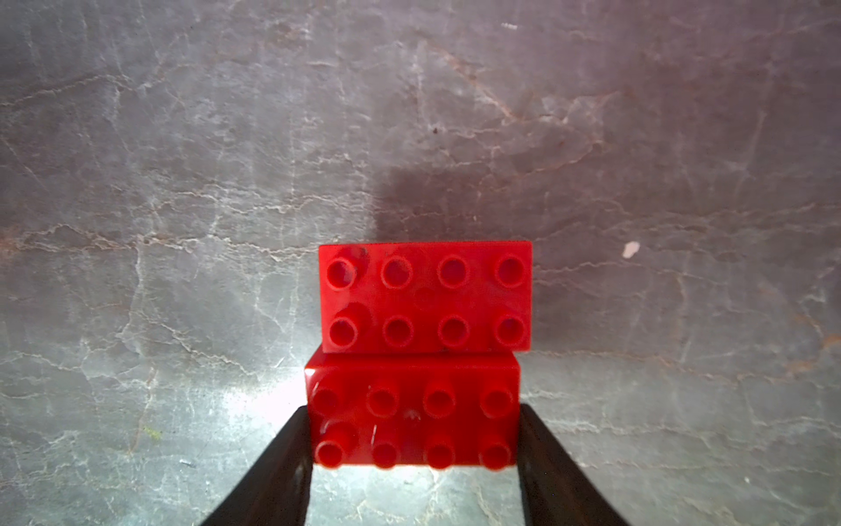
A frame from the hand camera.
How far do the arm's fingertips sit from the red brick at (412, 391)? Answer in cm.
=> 1.8
